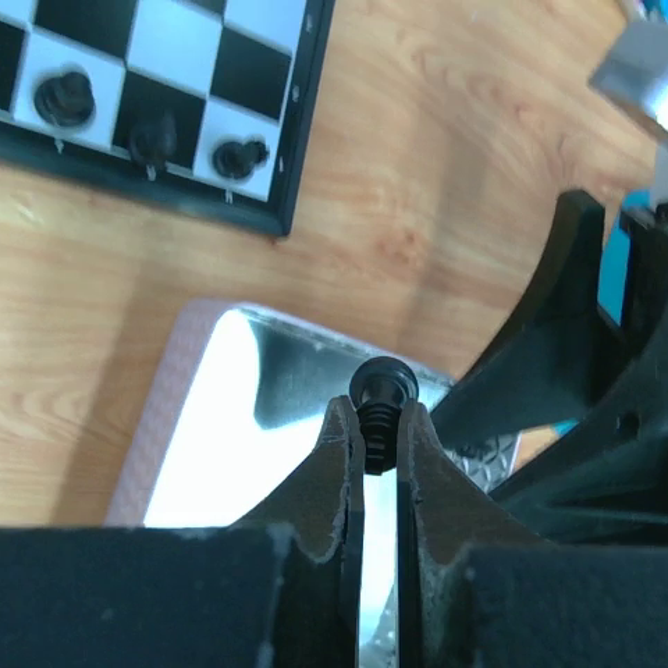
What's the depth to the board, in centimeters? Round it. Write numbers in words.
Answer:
Twenty-four centimetres.
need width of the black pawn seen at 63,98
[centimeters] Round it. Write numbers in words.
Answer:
Two centimetres.
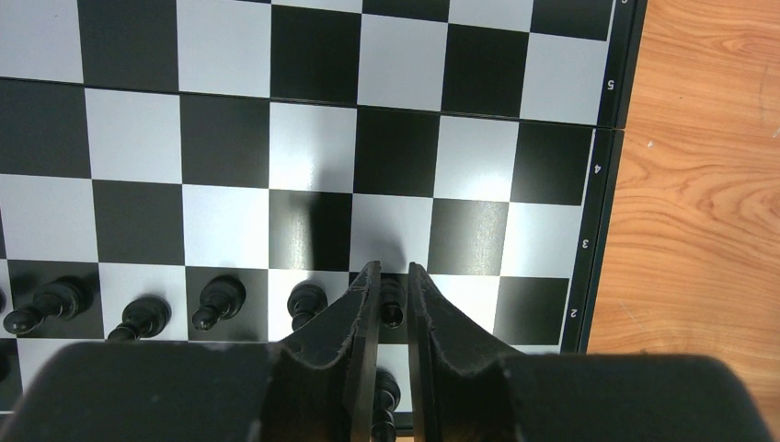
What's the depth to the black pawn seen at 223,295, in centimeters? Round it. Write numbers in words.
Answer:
Fifteen centimetres.
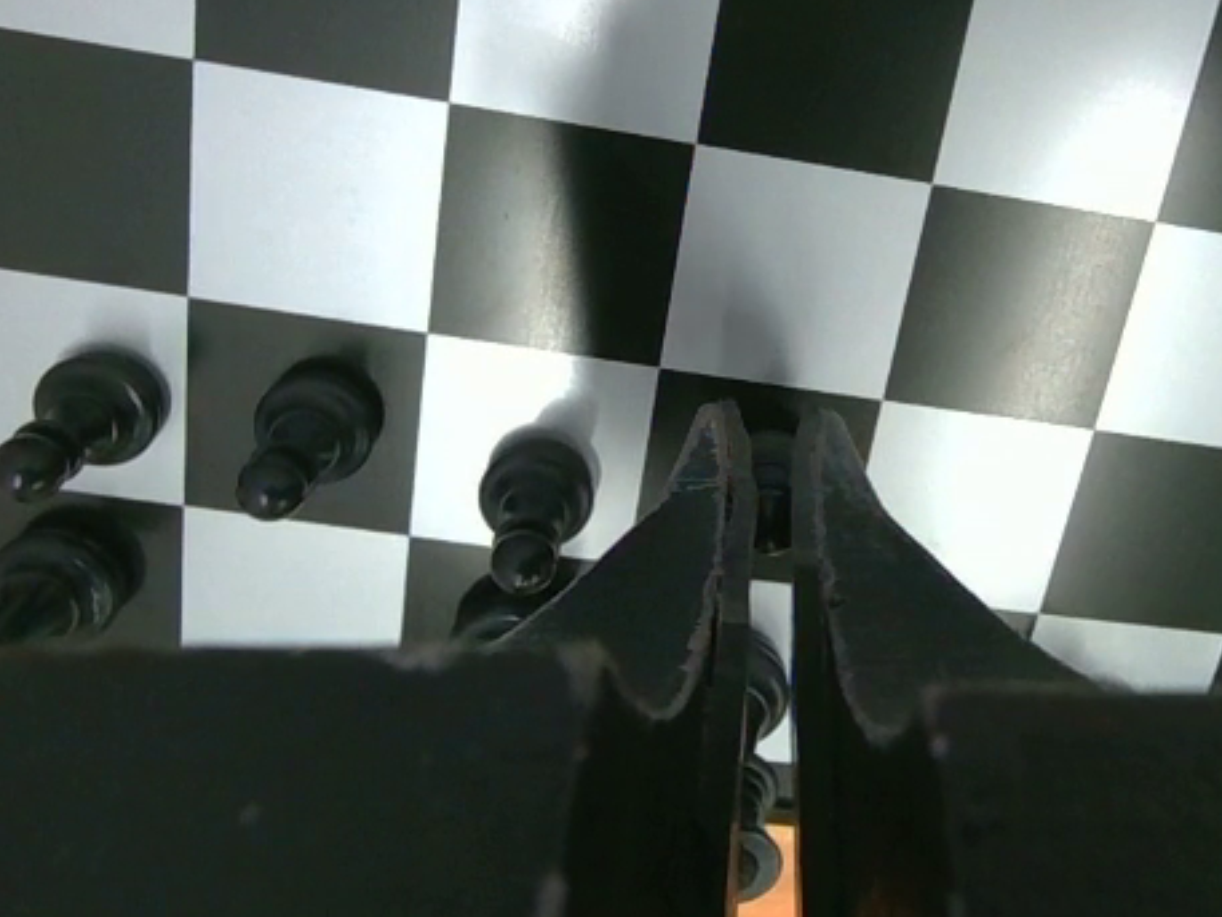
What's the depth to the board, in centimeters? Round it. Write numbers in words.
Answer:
Fifteen centimetres.
